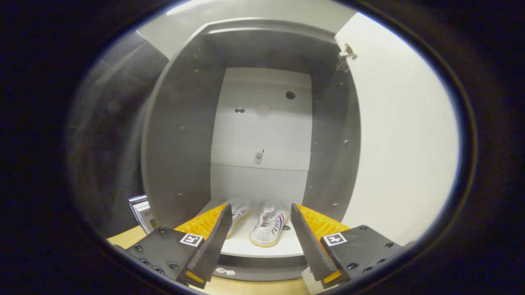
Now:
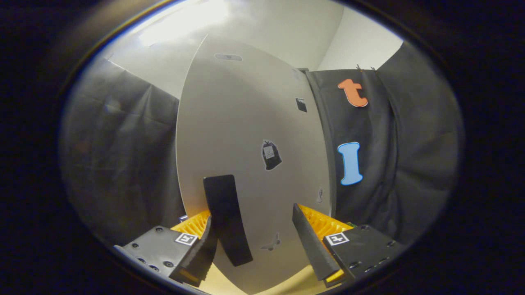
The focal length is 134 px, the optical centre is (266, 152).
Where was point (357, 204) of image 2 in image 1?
hidden
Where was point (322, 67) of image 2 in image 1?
hidden
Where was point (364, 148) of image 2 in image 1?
hidden
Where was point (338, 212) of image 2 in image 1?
hidden
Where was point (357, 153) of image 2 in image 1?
hidden
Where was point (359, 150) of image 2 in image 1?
hidden
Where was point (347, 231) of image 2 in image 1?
on the gripper
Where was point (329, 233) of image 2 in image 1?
on the gripper
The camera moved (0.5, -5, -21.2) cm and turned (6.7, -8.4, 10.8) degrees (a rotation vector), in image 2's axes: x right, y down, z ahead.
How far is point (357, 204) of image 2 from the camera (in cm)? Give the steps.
In image 1: hidden, so can't triangulate
Estimated depth: about 70.5 cm
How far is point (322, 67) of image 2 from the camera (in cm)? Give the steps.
In image 1: hidden, so can't triangulate
Estimated depth: about 161.7 cm
